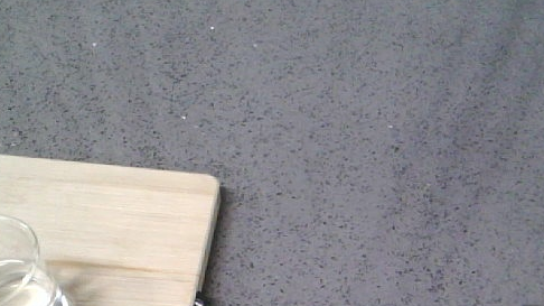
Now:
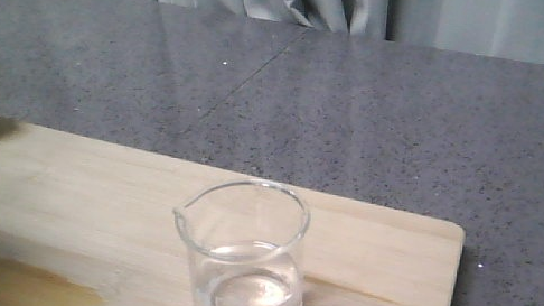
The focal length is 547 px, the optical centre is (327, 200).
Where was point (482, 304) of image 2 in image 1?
[238, 244]
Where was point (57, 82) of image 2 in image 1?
out of view
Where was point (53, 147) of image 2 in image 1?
out of view
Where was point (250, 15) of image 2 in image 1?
out of view
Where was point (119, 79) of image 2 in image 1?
out of view
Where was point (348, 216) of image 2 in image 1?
[111, 186]
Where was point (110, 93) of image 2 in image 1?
out of view
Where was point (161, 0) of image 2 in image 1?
out of view
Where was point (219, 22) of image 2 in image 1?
out of view
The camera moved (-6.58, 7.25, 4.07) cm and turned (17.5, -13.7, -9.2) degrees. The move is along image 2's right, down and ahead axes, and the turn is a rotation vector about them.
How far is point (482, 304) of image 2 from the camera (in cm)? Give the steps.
Match in image 1: (238, 244)
Lens distortion: small
Corrected for the turn = (238, 244) rotated by (-17.5, 13.7, 9.2) degrees = (348, 415)
Shift in x = 348 - 482 = -134 px
Pixels from centre = 348 - 327 = 21 px
Depth = (focal length × move right - pixels from centre × move ahead) / shift = (547 × (-6.58) - 21 × 4.07) / (-134) = (-3599.26 - 85.47) / (-134) = -3684.73 / (-134) = 27.5 cm
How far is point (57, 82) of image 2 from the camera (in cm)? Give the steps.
Match in image 1: out of view, so can't triangulate
Estimated depth ≈ 47.0 cm
